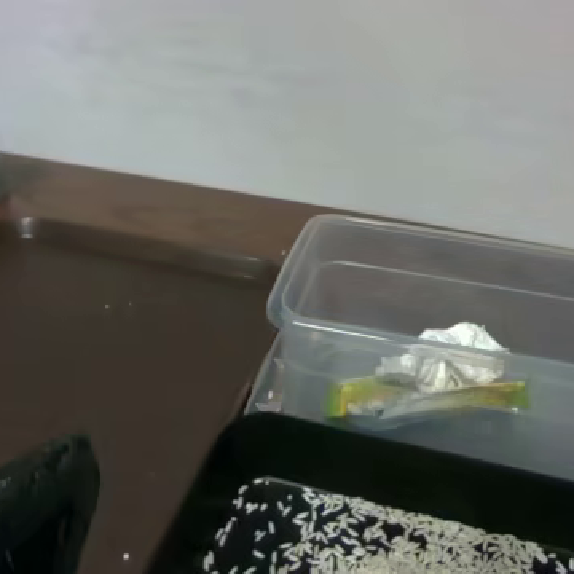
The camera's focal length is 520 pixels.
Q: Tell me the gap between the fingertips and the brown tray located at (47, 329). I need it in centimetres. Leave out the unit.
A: 34.7
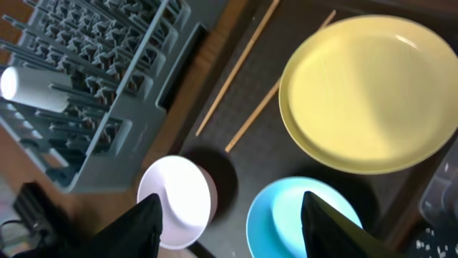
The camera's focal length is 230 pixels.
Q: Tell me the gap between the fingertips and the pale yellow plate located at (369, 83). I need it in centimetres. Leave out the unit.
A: 26.5
